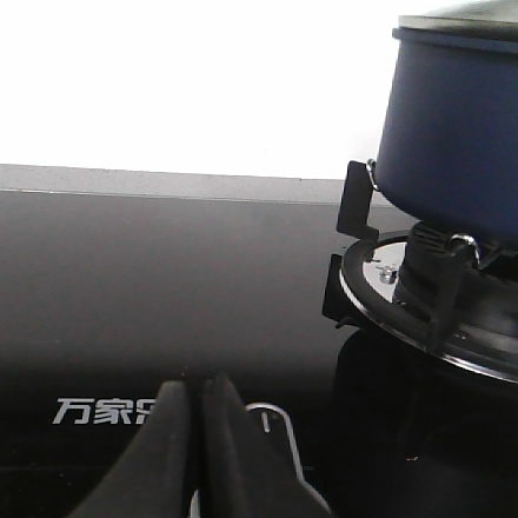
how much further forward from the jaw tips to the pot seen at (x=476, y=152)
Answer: ~15.5 cm.
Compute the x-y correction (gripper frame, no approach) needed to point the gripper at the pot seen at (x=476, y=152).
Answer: 12.3 cm right, then 2.6 cm up.
